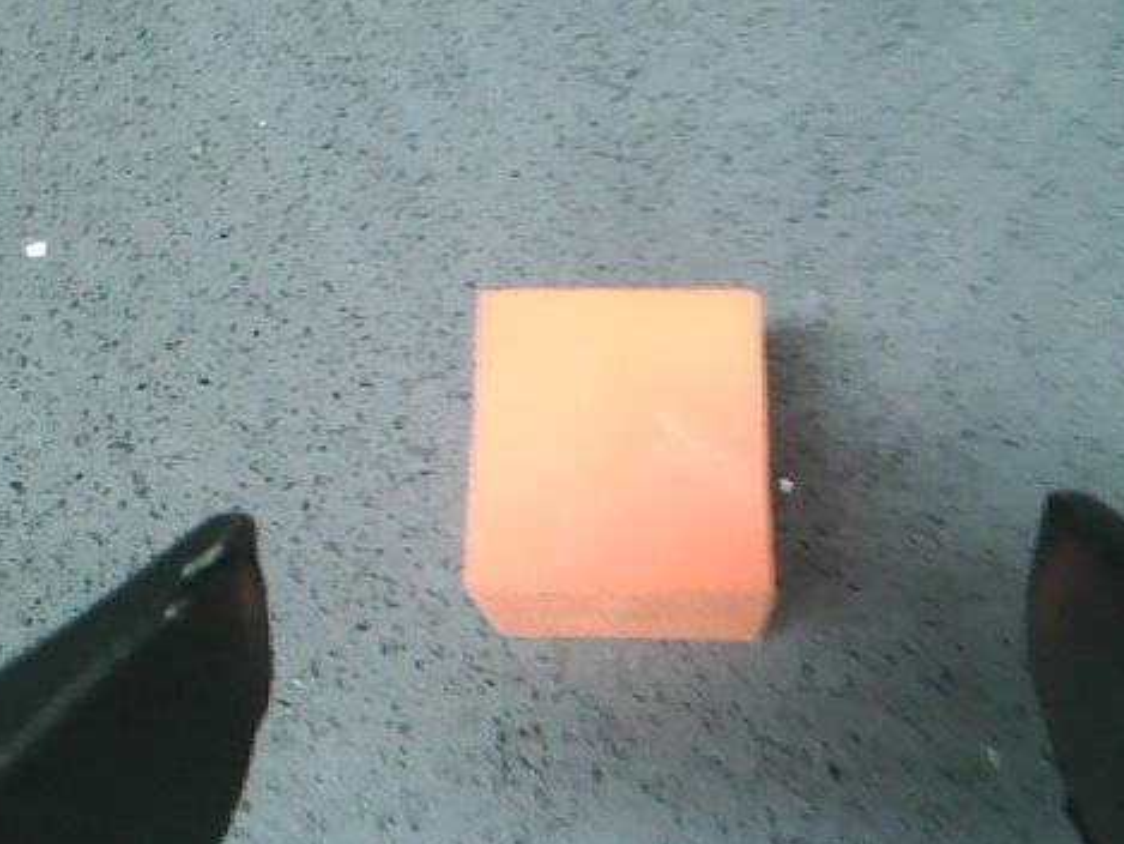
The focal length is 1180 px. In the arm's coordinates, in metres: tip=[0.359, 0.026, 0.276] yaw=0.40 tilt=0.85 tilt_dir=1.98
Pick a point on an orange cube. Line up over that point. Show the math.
Orange cube: at (617, 511)
Going straight down, the gripper lands at: (684, 768)
Gap right in the picture ≈ -0.012 m
Gap up in the picture ≈ 0.040 m
Picture right, in the arm's axes = (cos(yaw), sin(yaw)) = (cos(0.40), sin(0.40)) = (0.921, 0.389)
Picture up, in the arm's axes = (-sin(yaw), cos(yaw)) = (-0.389, 0.921)
Move = gap right * picture right + gap up * picture up = -0.012 * (0.921, 0.389) + 0.040 * (-0.389, 0.921) = (-0.027, 0.032) m
New position = tip + move = (0.359, 0.026) + (-0.027, 0.032) = (0.332, 0.058) m
Length of the move = sqrt((-0.027)^2 + 0.032^2) = 0.042 m
Already lined up (within 0.02 m)? 0.042 >= 0.02, so no
